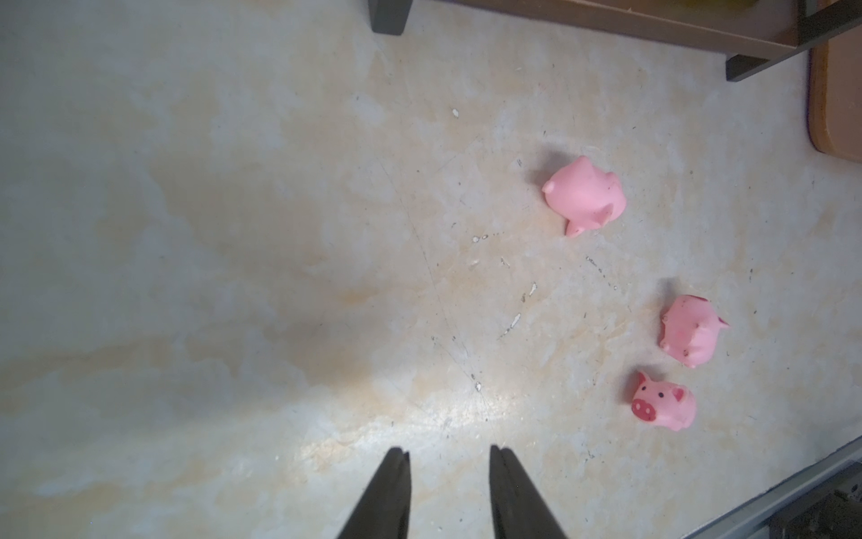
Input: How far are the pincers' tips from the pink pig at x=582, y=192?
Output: 5.5 inches
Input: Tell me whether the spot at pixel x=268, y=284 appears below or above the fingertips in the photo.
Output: above
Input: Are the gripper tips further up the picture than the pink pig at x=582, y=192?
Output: no
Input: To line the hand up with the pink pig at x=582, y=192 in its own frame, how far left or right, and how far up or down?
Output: right 3.1 inches / up 2.2 inches
